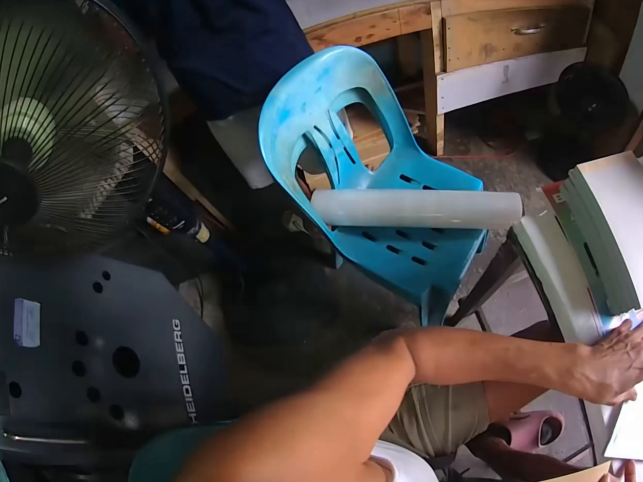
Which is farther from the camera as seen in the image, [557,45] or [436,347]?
[557,45]

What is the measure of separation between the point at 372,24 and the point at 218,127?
51.5 centimetres

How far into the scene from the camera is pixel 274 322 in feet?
3.90

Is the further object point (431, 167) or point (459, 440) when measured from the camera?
point (431, 167)

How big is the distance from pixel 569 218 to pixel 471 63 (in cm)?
82.0

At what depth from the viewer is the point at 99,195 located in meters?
0.44

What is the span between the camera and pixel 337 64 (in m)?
0.61

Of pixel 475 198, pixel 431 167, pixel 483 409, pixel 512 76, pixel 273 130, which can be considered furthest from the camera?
pixel 512 76

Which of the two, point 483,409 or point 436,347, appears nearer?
point 436,347

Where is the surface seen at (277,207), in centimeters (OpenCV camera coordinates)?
(-18.3, -13.7, 130.2)

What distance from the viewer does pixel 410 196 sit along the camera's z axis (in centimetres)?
66.5

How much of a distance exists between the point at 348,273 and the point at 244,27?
2.998 ft

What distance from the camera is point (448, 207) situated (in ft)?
2.12

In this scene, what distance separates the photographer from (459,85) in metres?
0.96

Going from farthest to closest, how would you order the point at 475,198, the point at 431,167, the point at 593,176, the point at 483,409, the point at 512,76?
the point at 512,76
the point at 431,167
the point at 475,198
the point at 483,409
the point at 593,176

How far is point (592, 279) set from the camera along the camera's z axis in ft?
0.99

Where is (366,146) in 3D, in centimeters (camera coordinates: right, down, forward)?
(20.3, -42.4, 137.1)

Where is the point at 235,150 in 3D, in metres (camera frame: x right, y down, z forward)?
(-0.222, -0.231, 0.768)

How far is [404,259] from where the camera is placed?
0.74 metres

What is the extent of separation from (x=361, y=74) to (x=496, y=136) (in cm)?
92.3

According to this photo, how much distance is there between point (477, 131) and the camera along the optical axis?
49.91 inches

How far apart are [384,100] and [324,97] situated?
0.17 metres

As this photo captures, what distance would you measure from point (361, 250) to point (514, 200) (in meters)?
0.39
